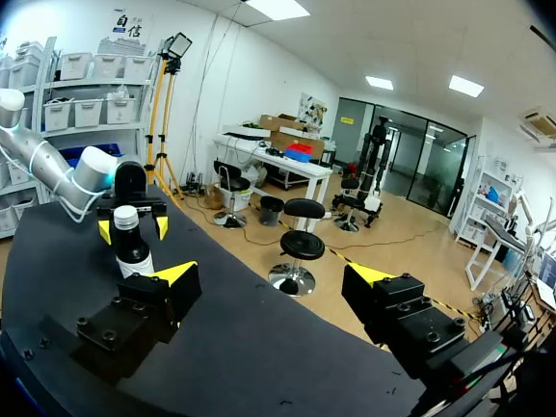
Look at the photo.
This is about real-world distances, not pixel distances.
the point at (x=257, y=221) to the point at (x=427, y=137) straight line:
4.79 meters.
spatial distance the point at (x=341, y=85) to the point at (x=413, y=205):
3.74 meters.
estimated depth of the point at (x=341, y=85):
4.42 meters.
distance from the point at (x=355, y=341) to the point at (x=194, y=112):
2.73 meters.
